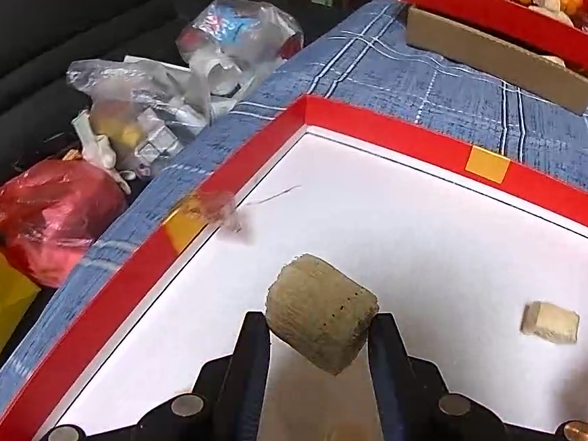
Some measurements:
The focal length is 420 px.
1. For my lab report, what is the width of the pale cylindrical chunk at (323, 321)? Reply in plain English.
Looks like 3.0 cm.
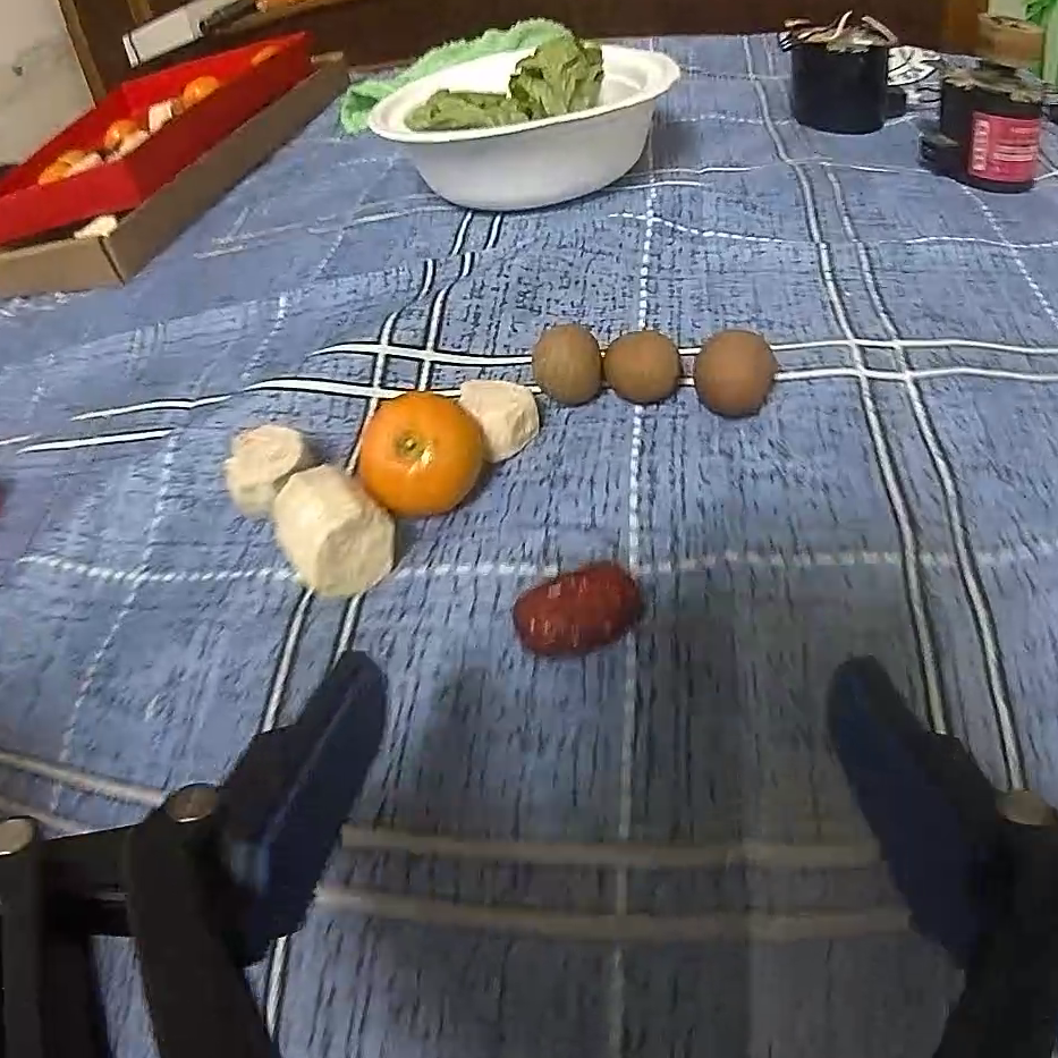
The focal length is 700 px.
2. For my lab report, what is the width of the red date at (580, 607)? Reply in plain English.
Looks like 1.8 cm.
